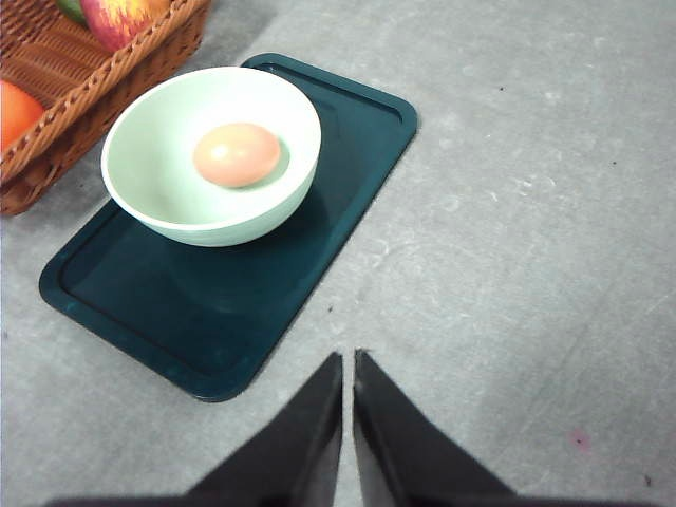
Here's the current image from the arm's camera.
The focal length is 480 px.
Out of the tray at pixel (x=201, y=314) and the basket, which is closer in?
the tray
Out of the egg and the red apple, which is closer in?
the egg
need width of the green bowl
0.134m
